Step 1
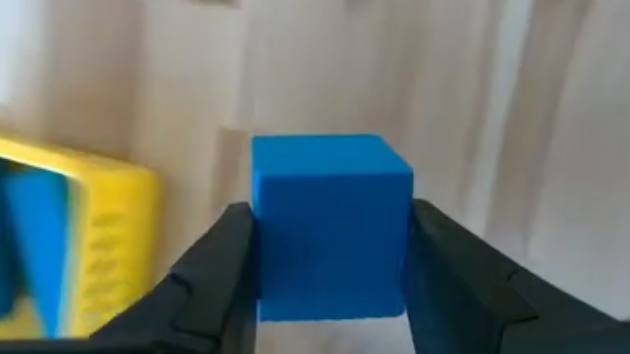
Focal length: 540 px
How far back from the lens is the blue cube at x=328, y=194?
9.6 cm

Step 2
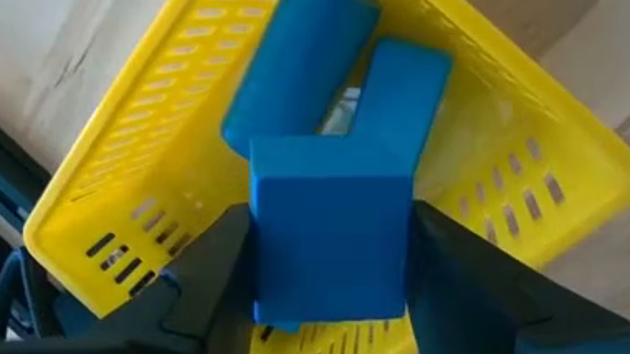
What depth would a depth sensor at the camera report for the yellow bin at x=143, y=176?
21.9 cm

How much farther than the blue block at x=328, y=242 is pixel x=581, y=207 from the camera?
3.4 cm

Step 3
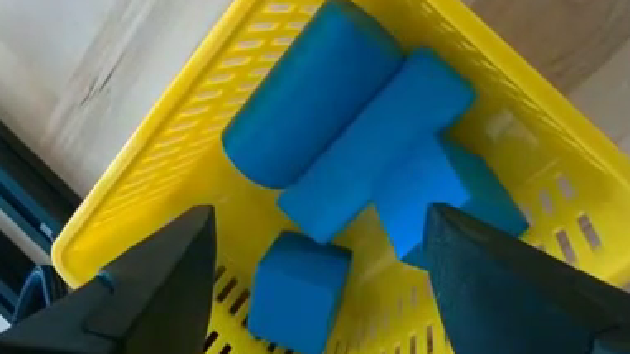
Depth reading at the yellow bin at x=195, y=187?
22.2 cm

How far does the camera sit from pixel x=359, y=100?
16.7 cm

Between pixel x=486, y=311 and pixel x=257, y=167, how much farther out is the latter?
9.5 cm

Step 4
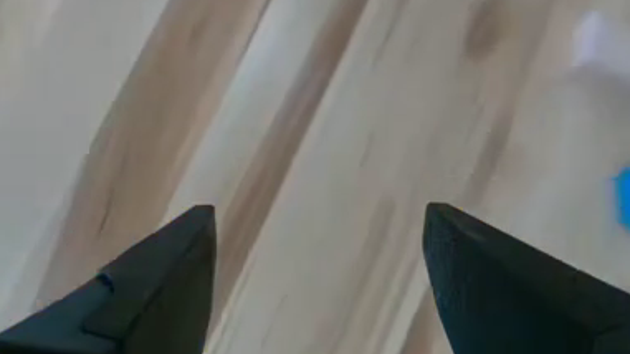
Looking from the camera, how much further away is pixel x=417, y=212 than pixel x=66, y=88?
4.1 cm

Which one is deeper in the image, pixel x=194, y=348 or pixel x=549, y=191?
pixel x=549, y=191

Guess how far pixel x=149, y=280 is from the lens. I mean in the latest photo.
7.2 cm

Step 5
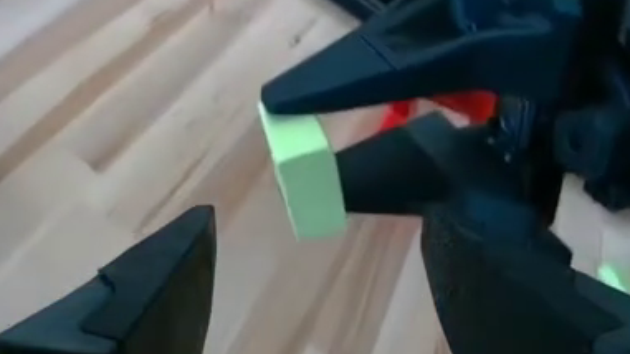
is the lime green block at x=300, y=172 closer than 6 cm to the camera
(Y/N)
N

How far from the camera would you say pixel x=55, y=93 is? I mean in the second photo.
22.4 cm

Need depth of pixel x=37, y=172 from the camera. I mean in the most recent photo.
34.2 cm

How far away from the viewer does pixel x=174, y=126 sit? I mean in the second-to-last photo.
24.8 cm

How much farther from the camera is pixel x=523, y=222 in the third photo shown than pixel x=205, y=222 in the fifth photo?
6.6 cm

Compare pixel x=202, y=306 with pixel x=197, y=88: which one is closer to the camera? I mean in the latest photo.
pixel x=202, y=306

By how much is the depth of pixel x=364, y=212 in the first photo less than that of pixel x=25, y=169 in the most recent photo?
24.2 cm

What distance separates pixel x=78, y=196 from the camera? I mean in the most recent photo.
34.7 cm

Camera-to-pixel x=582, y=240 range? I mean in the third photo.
14.5 cm

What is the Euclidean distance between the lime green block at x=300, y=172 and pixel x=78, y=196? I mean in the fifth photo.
25.7 cm

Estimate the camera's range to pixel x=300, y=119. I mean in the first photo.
17.2 cm

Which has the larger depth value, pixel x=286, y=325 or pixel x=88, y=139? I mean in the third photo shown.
pixel x=88, y=139

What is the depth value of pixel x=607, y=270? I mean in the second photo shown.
19.1 cm

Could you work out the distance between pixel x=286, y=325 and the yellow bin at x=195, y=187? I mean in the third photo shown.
6.7 cm

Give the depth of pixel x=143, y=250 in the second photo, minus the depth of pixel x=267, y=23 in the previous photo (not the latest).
-5.0 cm

